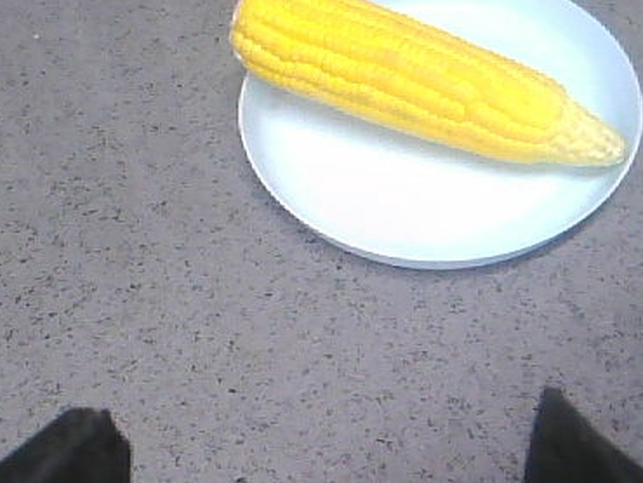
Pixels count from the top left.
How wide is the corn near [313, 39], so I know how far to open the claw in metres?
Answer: It's about 0.046 metres across.
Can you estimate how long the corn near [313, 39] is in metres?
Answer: That's around 0.180 metres.
